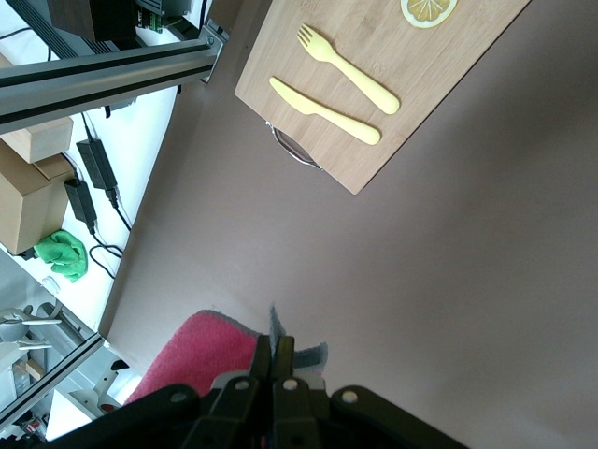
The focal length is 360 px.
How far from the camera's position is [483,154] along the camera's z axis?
0.44 meters

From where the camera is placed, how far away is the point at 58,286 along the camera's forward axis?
1.26 m

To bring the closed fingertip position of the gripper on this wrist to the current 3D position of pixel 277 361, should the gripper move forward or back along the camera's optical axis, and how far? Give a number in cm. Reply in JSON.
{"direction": "back", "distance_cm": 2.9}

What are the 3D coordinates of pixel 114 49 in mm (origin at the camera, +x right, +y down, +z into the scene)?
(-289, -274, 555)

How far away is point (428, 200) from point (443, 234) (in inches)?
2.17

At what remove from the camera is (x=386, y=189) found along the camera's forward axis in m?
0.52

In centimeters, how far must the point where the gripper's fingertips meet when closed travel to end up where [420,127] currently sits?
38.5

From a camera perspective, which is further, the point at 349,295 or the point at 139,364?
the point at 139,364

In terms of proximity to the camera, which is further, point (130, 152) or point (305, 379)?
point (130, 152)

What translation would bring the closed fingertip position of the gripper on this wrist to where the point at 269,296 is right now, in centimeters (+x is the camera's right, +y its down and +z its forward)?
(-5.5, 8.8, 59.0)

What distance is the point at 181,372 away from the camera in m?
0.16

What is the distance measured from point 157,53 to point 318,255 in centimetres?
39.0

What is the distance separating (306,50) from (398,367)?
566mm

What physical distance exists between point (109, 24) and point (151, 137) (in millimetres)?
224

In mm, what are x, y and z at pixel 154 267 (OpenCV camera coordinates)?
(-368, 105, 904)

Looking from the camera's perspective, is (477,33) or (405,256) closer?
(477,33)

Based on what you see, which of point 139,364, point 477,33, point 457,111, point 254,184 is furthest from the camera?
point 139,364

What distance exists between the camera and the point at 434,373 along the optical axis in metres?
0.64

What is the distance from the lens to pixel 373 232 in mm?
563

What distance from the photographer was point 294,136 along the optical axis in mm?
538

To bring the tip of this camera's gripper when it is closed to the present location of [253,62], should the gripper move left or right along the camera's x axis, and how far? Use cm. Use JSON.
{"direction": "left", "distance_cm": 5.7}

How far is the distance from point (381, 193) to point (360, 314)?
247mm

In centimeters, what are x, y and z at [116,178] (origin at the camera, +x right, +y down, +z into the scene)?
(-41.0, -10.6, 79.7)

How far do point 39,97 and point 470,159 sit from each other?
1.548 feet

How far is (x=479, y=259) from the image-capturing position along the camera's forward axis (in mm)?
506

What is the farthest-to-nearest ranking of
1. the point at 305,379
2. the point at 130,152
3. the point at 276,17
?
the point at 130,152 > the point at 276,17 > the point at 305,379

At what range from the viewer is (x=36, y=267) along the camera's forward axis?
4.134ft
